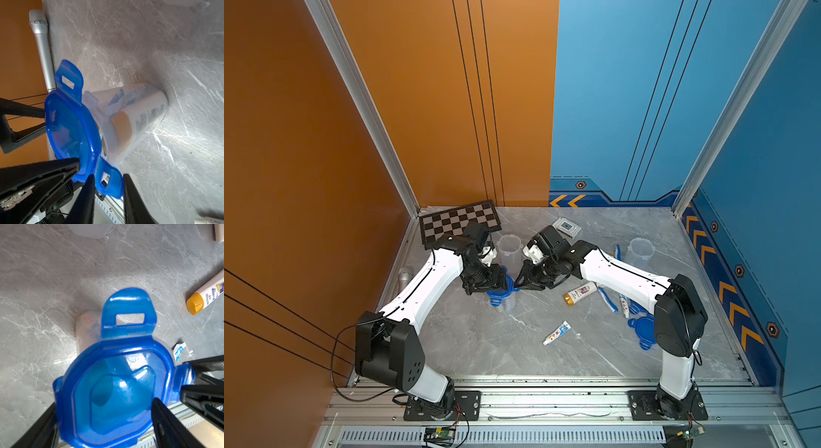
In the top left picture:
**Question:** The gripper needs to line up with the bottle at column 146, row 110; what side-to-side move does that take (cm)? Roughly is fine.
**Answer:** I need to move sideways to line up with the bottle at column 146, row 110, and the move is 4 centimetres to the right.

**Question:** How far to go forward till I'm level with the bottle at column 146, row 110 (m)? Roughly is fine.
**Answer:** In the gripper's forward direction, the gap from the tips to the bottle at column 146, row 110 measures 0.07 metres.

